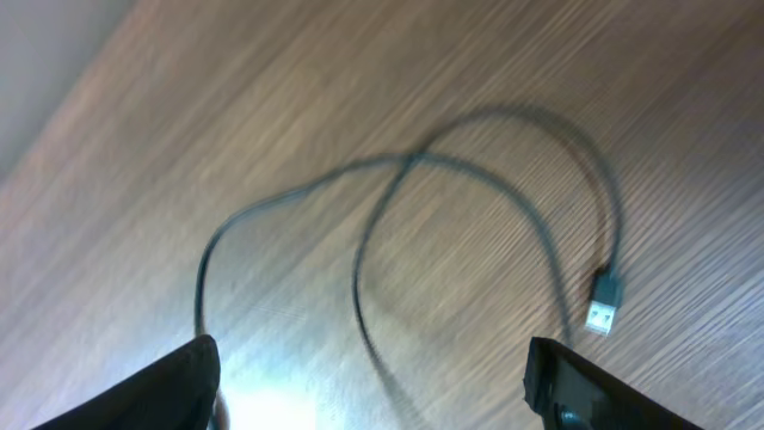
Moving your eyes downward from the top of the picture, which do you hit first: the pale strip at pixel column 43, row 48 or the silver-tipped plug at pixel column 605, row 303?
The pale strip.
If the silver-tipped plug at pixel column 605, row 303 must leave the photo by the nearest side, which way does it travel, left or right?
Right.
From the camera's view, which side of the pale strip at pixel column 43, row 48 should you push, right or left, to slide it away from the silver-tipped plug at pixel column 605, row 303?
Right.
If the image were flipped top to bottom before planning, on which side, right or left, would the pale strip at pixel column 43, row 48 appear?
Left.
